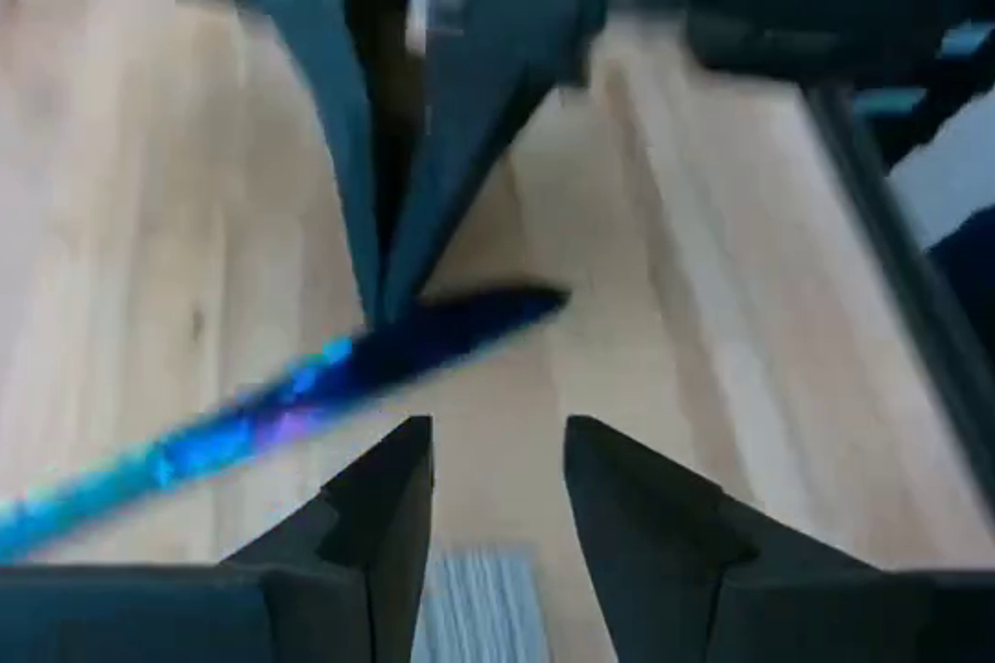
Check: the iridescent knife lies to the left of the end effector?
Yes
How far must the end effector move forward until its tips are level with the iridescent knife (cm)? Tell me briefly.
It's 4.9 centimetres.
